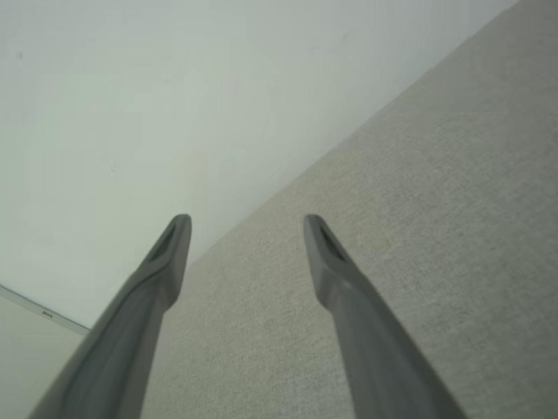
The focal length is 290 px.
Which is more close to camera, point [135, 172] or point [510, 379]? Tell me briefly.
Looks like point [510, 379].
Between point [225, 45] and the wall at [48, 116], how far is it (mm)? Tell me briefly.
Straight line: 431 millimeters.
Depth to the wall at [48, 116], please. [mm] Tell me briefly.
Approximately 569 millimeters.
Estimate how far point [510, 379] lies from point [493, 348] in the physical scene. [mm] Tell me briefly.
15 millimeters or so.
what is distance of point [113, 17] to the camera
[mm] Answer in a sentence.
Point [113, 17] sits about 479 millimeters away.
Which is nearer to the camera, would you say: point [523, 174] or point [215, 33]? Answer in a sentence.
The closer one is point [523, 174].
